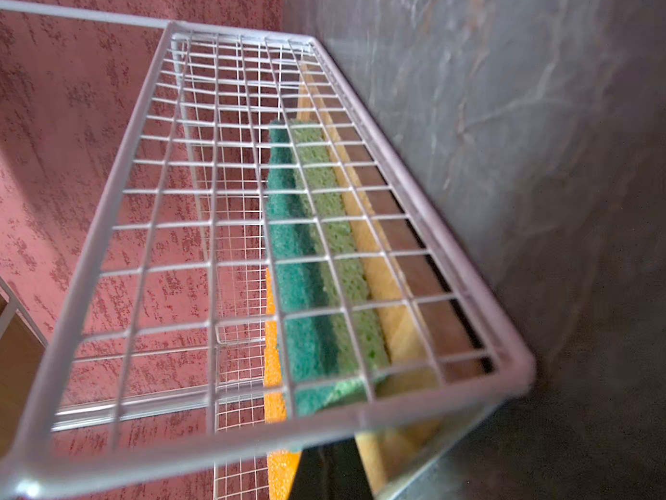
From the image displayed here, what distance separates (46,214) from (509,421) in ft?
1.724

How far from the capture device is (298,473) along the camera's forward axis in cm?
7.1

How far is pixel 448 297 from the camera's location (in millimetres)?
73

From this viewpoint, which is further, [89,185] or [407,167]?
[89,185]

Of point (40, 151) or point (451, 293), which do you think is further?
point (40, 151)

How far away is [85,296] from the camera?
0.204ft

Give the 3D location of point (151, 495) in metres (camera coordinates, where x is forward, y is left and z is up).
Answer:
(0.654, 0.366, -0.463)

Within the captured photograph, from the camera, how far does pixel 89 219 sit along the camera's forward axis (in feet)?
1.377

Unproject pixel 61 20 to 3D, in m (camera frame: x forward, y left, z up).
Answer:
(0.296, 0.256, 0.202)

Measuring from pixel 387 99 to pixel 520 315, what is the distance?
75 millimetres

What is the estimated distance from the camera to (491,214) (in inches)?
2.60

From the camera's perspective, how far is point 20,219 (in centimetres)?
39.6

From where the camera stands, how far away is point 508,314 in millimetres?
64

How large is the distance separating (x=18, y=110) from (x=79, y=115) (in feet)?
0.177

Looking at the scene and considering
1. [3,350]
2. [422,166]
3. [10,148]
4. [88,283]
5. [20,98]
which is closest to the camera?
[88,283]

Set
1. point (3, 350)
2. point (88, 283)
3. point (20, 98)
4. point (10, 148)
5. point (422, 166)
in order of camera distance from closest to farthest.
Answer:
point (88, 283), point (422, 166), point (3, 350), point (20, 98), point (10, 148)

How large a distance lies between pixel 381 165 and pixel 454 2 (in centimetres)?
4.3

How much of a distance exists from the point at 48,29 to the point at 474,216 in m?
0.422

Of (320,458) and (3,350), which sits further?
(3,350)

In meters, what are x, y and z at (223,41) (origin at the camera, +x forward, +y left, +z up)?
(0.184, 0.063, 0.113)

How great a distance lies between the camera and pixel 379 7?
107 mm

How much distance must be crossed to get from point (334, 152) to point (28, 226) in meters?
0.483

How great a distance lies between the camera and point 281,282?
10.9 centimetres
